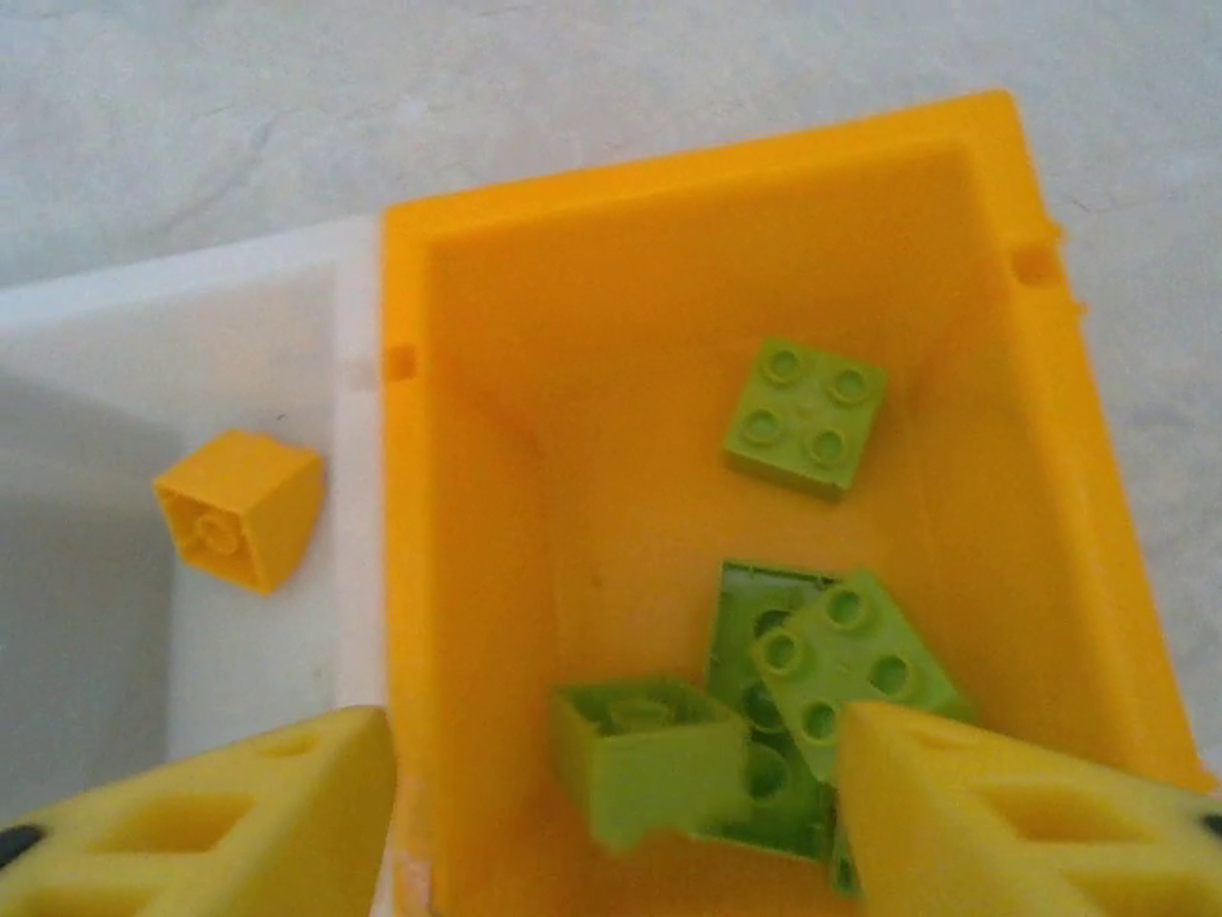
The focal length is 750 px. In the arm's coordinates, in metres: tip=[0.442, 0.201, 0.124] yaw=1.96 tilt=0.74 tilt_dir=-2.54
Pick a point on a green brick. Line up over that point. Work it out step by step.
Green brick: at (640, 755)
Spot straight below the gripper: (664, 716)
Offset right in the image ≈ -0.004 m
Offset up in the image ≈ -0.007 m
Image right, in the arm's axes = (cos(yaw), sin(yaw)) = (cos(1.96), sin(1.96)) = (-0.379, 0.925)
Image up, in the arm's axes = (-sin(yaw), cos(yaw)) = (-0.925, -0.379)
Move = offset right × image right + offset up × image up = -0.004 × (-0.379, 0.925) + (-0.007) × (-0.925, -0.379) = (0.008, -0.001) m
Target = tip + move = (0.442, 0.201) + (0.008, -0.001) = (0.450, 0.200) m
Length of the move = √(0.008² + (-0.001)²) = 0.008 m
Already lined up (within 0.02 m)? 0.008 < 0.02, so yes
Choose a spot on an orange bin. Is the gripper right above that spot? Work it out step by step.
Orange bin: at (459, 574)
Spot straight below the gripper: (664, 716)
Offset right in the image ≈ -0.036 m
Offset up in the image ≈ 0.026 m
Image right, in the arm's axes = (cos(yaw), sin(yaw)) = (cos(1.96), sin(1.96)) = (-0.379, 0.925)
Image up, in the arm's axes = (-sin(yaw), cos(yaw)) = (-0.925, -0.379)
Move = offset right × image right + offset up × image up = -0.036 × (-0.379, 0.925) + 0.026 × (-0.925, -0.379) = (-0.010, -0.043) m
Target = tip + move = (0.442, 0.201) + (-0.010, -0.043) = (0.432, 0.158) m
Length of the move = √((-0.010)² + (-0.043)²) = 0.044 m
Lined up (within 0.02 m)? 0.044 ≥ 0.02, so no
